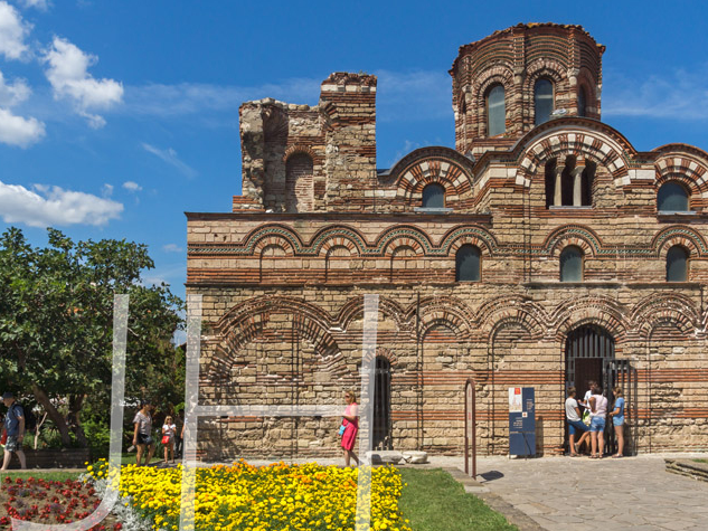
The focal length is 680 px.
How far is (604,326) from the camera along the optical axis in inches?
592

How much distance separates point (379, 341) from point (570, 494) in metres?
5.85

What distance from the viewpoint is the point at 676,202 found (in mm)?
16598

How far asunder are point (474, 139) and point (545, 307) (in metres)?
7.28

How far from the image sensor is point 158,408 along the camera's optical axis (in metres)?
18.2

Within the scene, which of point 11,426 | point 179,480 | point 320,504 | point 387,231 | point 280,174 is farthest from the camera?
point 280,174

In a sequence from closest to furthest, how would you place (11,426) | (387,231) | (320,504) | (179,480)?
(320,504) < (179,480) < (11,426) < (387,231)

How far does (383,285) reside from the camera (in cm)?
1504

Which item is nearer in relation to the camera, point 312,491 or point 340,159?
point 312,491

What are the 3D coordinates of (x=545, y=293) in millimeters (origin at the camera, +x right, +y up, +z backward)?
(4312, -631, -15083)

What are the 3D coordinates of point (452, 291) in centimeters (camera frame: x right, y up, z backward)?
(220, -58, -1503)

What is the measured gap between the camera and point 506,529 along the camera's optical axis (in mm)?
7308

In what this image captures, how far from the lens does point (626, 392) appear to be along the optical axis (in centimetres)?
1498

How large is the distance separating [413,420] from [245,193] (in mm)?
7632

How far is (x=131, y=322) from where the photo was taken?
15.4 m

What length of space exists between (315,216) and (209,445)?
5456mm

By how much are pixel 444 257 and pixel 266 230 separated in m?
4.01

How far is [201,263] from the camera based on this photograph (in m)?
15.0

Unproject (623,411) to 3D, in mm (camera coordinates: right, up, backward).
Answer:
(5953, -3235, -14666)

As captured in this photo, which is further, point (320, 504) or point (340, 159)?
point (340, 159)

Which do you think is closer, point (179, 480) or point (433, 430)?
point (179, 480)

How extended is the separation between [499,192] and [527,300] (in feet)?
8.38

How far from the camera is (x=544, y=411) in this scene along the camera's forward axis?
14.8 meters
